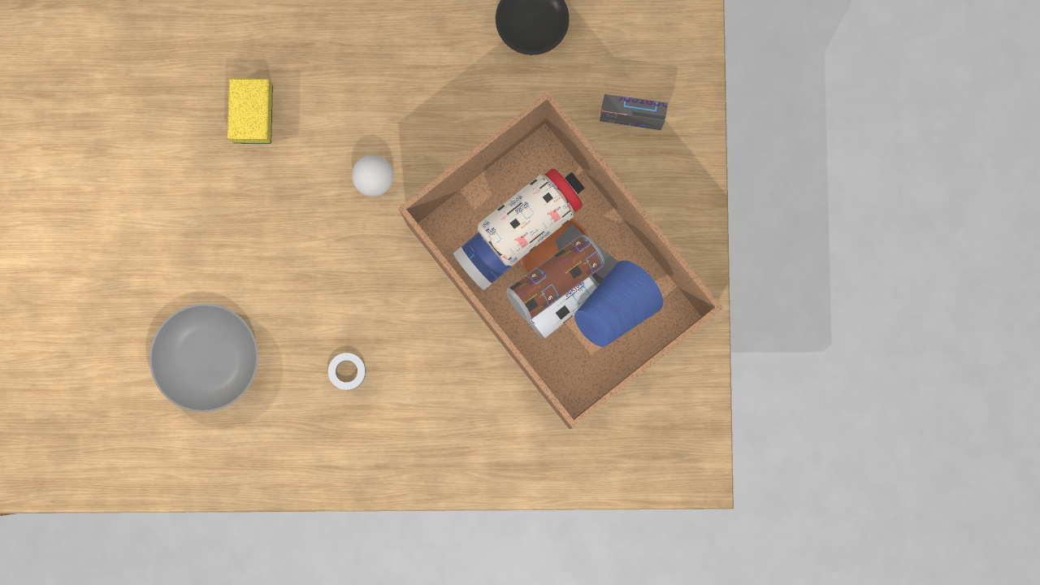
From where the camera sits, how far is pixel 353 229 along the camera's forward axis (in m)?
2.329

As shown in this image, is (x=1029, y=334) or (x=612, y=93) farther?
(x=1029, y=334)

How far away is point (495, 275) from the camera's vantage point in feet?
7.393

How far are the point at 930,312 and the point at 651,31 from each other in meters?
1.060

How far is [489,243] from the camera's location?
2166mm

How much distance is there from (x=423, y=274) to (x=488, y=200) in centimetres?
14.4

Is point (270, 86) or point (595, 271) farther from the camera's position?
point (270, 86)

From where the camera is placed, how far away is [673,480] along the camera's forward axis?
7.527 feet

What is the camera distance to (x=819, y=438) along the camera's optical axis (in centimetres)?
308.9

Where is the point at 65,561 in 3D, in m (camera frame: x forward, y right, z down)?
(3.070, -0.877, 0.520)

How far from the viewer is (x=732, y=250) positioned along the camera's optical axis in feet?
10.247

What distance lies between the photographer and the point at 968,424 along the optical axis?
121.70 inches

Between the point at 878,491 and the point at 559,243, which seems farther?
the point at 878,491

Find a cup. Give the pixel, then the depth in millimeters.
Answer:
(618, 304), 2154 millimeters

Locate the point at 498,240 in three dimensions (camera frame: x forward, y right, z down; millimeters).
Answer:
(2150, -29, -70)

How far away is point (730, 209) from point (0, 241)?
142.4 centimetres

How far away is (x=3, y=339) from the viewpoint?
7.595 ft

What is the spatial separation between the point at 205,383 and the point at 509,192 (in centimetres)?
52.1
